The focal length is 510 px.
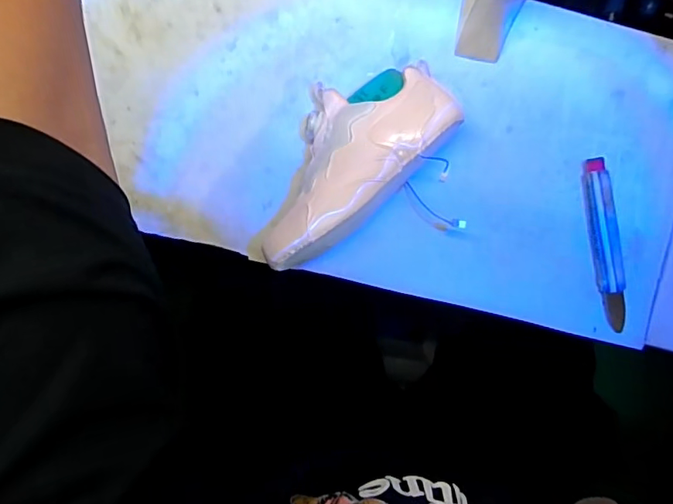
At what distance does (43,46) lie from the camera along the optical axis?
17.8cm

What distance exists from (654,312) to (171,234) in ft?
1.564

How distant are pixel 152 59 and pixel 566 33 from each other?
14.98 inches

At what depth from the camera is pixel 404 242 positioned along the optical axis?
49.0cm

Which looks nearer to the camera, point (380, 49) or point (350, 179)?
point (350, 179)

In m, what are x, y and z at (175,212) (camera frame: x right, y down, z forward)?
(-0.148, -0.036, 0.475)

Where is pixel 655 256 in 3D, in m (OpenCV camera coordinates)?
(0.313, 0.004, 0.505)

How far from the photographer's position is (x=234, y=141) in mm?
473

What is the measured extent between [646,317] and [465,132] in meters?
0.260

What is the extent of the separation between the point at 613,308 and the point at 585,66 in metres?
0.231

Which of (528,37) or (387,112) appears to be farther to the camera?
(528,37)

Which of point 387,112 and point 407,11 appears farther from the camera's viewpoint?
point 407,11

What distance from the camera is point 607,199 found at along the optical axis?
1.600ft

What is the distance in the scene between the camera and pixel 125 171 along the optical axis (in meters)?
0.466

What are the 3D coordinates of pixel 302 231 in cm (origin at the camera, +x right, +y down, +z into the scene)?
(-2.7, -1.6, 40.3)

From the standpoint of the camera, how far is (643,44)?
0.489 metres

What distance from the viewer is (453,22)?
47.5 centimetres

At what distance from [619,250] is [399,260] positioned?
21.1cm

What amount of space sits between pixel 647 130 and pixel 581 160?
0.073m

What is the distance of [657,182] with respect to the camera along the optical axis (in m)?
0.503

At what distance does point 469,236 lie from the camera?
49.1 centimetres
